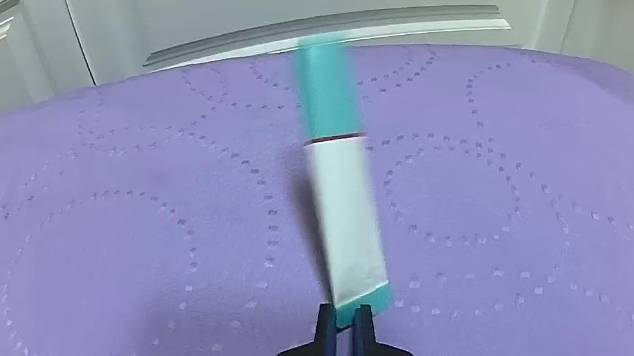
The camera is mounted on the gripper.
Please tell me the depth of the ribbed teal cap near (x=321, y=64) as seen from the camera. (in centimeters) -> 12.1 centimeters
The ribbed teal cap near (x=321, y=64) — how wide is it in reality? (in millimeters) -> 18 millimeters
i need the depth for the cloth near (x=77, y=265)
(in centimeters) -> 14.1 centimeters
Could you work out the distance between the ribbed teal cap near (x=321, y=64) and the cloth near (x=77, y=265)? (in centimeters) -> 12.9 centimeters
